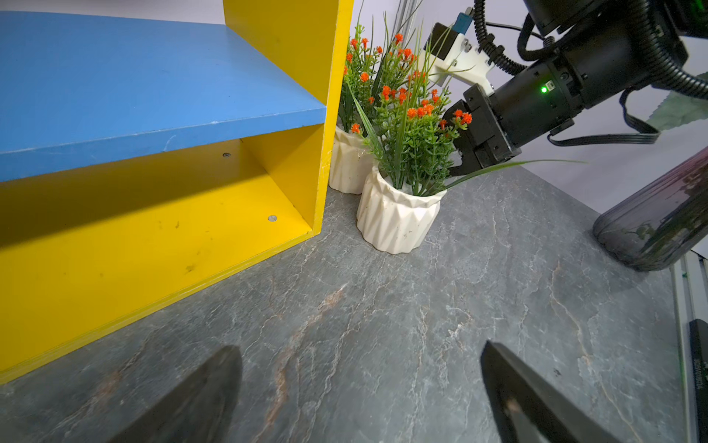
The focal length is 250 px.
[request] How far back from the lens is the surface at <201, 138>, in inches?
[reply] About 5.8 inches.
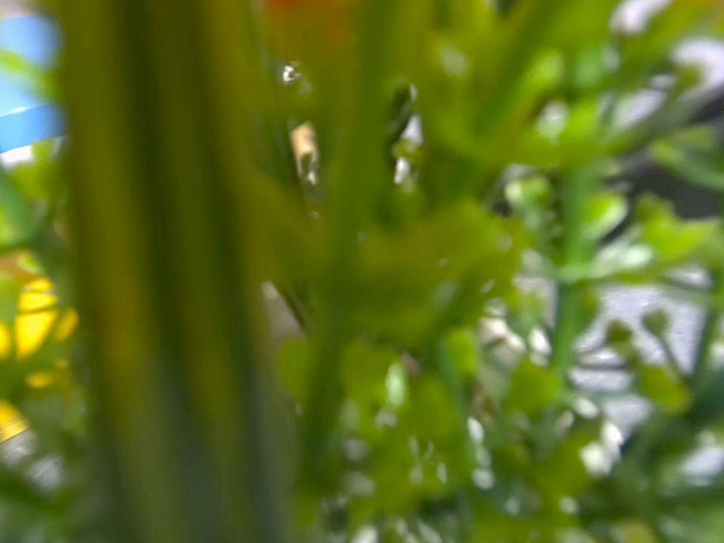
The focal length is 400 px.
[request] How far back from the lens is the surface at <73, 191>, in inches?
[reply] About 1.7 inches.
